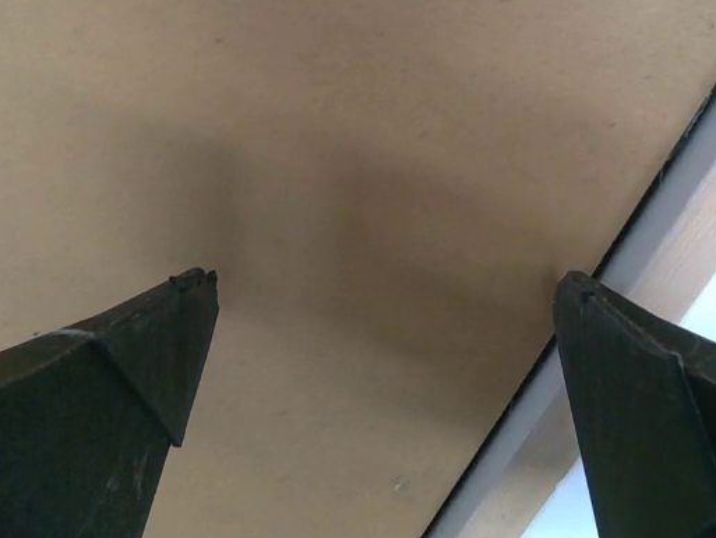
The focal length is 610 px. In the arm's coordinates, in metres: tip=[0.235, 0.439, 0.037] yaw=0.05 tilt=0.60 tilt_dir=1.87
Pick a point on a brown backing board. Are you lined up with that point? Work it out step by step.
Brown backing board: at (335, 84)
Spot straight below the gripper: (390, 265)
Error right in the image ≈ -0.013 m
Error up in the image ≈ 0.047 m
Image right, in the arm's axes = (cos(yaw), sin(yaw)) = (cos(0.05), sin(0.05)) = (0.999, 0.050)
Image up, in the arm's axes = (-sin(yaw), cos(yaw)) = (-0.050, 0.999)
Move = error right · image right + error up · image up = -0.013 · (0.999, 0.050) + 0.047 · (-0.050, 0.999) = (-0.015, 0.046) m
Goal = tip + move = (0.235, 0.439) + (-0.015, 0.046) = (0.220, 0.485) m
Distance to move = √((-0.015)² + 0.046²) = 0.048 m
Lined up (within 0.02 m)? 0.048 ≥ 0.02, so no
